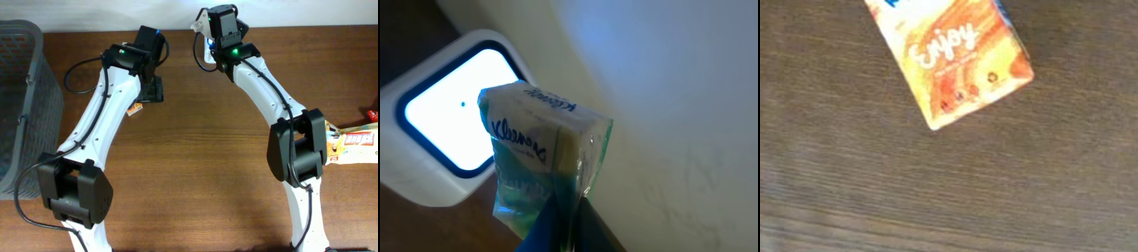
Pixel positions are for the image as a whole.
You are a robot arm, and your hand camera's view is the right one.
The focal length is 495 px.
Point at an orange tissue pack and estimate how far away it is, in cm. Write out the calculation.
Pixel: (949, 32)
Edges: (895, 60), (1000, 5)
Span in pixels = sqrt((1000 - 895)^2 + (60 - 5)^2) = 119 px
Physical span ≈ 5.4 cm
Distance = focal length * physical span / span in pixels = 495 * 5.4 / 119 = 22.5 cm
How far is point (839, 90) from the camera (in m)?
0.269
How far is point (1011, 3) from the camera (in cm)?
24.2
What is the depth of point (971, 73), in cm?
22.3
